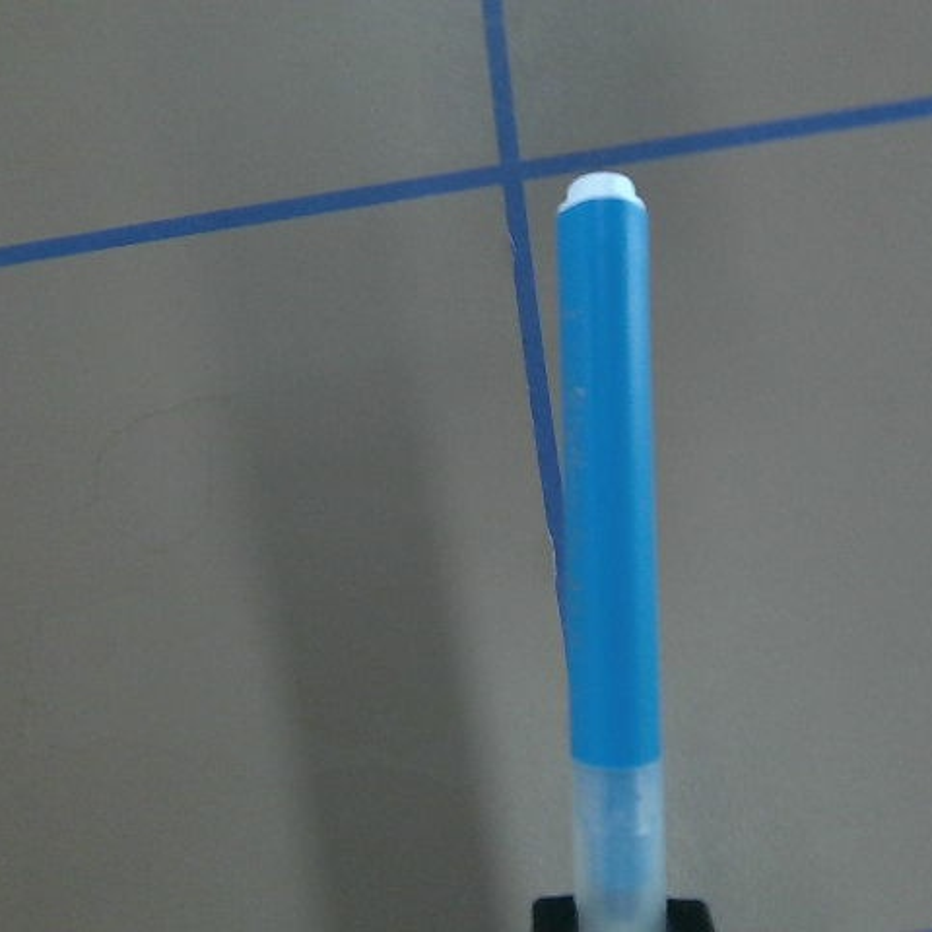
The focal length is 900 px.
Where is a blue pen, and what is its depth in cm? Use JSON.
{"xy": [604, 224], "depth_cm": 13.8}
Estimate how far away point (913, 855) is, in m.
0.425
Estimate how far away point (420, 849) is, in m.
0.442
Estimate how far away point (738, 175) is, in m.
0.439
